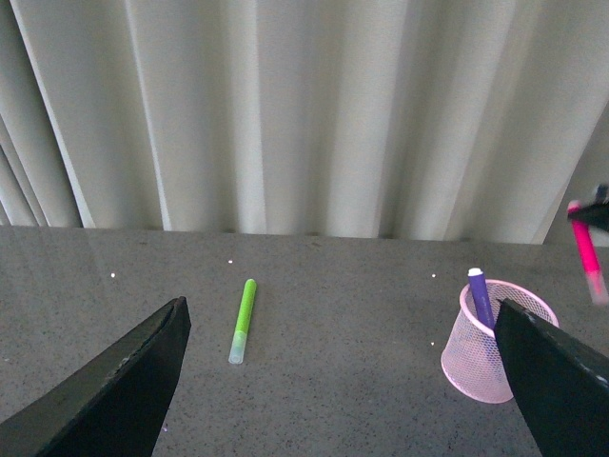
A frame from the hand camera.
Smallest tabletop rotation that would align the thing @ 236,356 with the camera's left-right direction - 88 degrees
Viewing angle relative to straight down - 59 degrees
